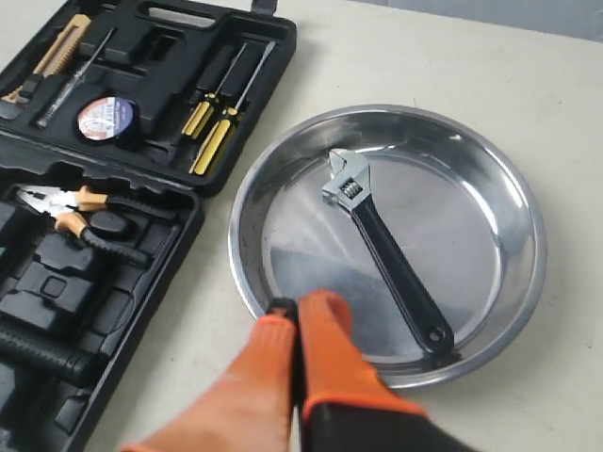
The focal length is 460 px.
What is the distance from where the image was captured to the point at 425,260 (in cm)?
37.3

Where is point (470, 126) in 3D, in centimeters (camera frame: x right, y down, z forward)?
(15.8, -7.4, 43.4)

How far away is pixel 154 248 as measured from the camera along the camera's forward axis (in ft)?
1.262

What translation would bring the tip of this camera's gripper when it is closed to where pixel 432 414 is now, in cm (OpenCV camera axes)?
(9.1, 11.0, 19.9)

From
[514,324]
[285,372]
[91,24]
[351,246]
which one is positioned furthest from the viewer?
[91,24]

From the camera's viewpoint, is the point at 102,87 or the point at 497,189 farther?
the point at 102,87

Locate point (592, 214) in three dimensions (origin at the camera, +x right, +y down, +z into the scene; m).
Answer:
(0.237, 0.006, 0.380)

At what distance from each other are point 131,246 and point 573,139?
0.394m

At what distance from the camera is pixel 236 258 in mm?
348

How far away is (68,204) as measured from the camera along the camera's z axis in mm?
404

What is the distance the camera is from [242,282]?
0.339m

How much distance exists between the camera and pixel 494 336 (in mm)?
308

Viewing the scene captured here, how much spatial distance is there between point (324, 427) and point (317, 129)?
357 mm

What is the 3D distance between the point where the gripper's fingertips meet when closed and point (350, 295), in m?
0.252

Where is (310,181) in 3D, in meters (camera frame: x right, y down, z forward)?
(0.009, -0.023, 0.418)

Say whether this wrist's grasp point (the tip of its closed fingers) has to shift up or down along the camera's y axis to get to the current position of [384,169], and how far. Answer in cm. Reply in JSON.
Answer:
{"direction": "up", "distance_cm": 6.5}

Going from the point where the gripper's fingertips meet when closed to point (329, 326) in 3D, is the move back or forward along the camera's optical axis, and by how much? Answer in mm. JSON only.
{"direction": "back", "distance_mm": 22}

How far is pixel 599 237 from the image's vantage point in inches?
14.56

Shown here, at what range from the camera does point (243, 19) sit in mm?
496

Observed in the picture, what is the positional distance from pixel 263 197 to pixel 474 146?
179 millimetres

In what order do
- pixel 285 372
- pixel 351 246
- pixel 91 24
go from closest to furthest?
pixel 285 372 < pixel 351 246 < pixel 91 24

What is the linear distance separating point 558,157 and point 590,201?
4.7 cm

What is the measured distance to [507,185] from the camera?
363mm

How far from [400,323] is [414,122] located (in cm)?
17.0

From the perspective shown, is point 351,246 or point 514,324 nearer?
point 514,324

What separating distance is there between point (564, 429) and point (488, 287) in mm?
103

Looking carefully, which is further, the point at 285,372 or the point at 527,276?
the point at 527,276
